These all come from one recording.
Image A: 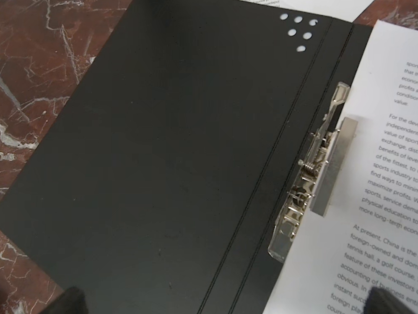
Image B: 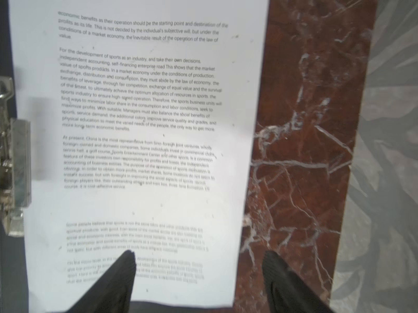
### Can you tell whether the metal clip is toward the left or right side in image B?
left

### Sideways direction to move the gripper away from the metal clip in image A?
left

